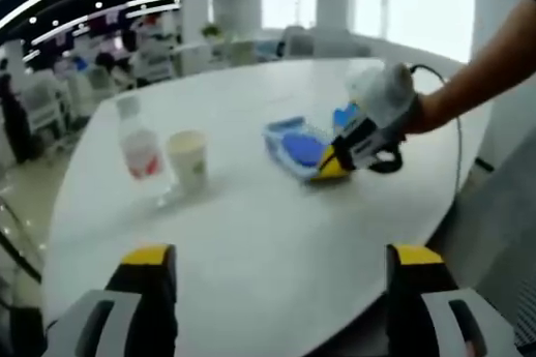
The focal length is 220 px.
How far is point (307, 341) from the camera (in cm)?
15.6
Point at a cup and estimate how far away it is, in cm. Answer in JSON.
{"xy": [184, 148], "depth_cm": 30.6}
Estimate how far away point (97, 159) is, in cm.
41.0
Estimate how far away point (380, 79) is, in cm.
19.9
